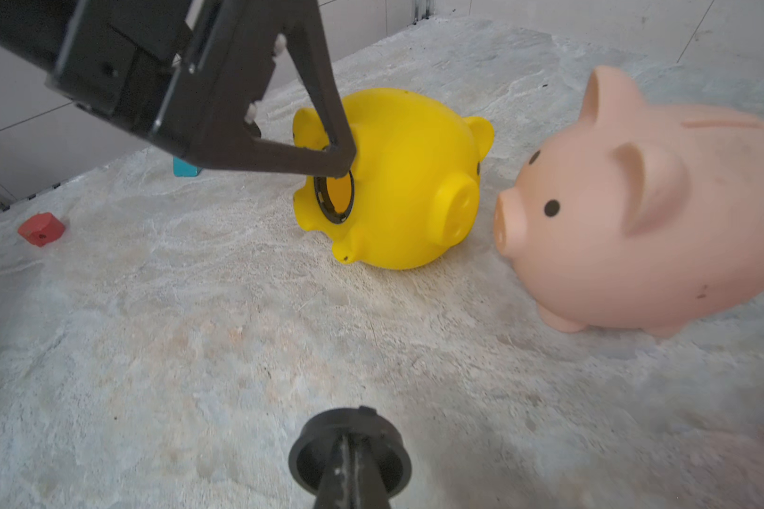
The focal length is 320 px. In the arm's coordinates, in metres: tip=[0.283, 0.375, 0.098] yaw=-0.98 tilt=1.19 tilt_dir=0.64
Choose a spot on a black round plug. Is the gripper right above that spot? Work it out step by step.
Black round plug: at (308, 453)
Spot straight below the gripper: (373, 500)
Gap right in the image ~ -0.012 m
Gap up in the image ~ 0.000 m
Image right, in the arm's axes = (cos(yaw), sin(yaw)) = (cos(-0.98), sin(-0.98)) = (0.557, -0.830)
Image up, in the arm's axes = (-sin(yaw), cos(yaw)) = (0.830, 0.557)
Move = gap right * image right + gap up * image up = -0.012 * (0.557, -0.830) + 0.000 * (0.830, 0.557) = (-0.007, 0.010) m
Target = tip + move = (0.283, 0.375) + (-0.007, 0.010) = (0.276, 0.385) m
Distance to move = sqrt((-0.007)**2 + 0.010**2) = 0.012 m
Lined up (within 0.02 m)? 0.012 < 0.02, so yes
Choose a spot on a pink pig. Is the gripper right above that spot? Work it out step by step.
Pink pig: at (645, 225)
Spot straight below the gripper: (373, 500)
Gap right in the image ~ 0.117 m
Gap up in the image ~ 0.070 m
Image right, in the arm's axes = (cos(yaw), sin(yaw)) = (cos(-0.98), sin(-0.98)) = (0.557, -0.830)
Image up, in the arm's axes = (-sin(yaw), cos(yaw)) = (0.830, 0.557)
Move = gap right * image right + gap up * image up = 0.117 * (0.557, -0.830) + 0.070 * (0.830, 0.557) = (0.123, -0.058) m
Target = tip + move = (0.283, 0.375) + (0.123, -0.058) = (0.406, 0.317) m
Distance to move = sqrt(0.123**2 + (-0.058)**2) = 0.136 m
Lined up (within 0.02 m)? 0.136 >= 0.02, so no
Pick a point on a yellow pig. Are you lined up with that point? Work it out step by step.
Yellow pig: at (406, 181)
Spot straight below the gripper: (373, 500)
Gap right in the image ~ 0.030 m
Gap up in the image ~ 0.121 m
Image right, in the arm's axes = (cos(yaw), sin(yaw)) = (cos(-0.98), sin(-0.98)) = (0.557, -0.830)
Image up, in the arm's axes = (-sin(yaw), cos(yaw)) = (0.830, 0.557)
Move = gap right * image right + gap up * image up = 0.030 * (0.557, -0.830) + 0.121 * (0.830, 0.557) = (0.117, 0.042) m
Target = tip + move = (0.283, 0.375) + (0.117, 0.042) = (0.400, 0.417) m
Distance to move = sqrt(0.117**2 + 0.042**2) = 0.124 m
Lined up (within 0.02 m)? 0.124 >= 0.02, so no
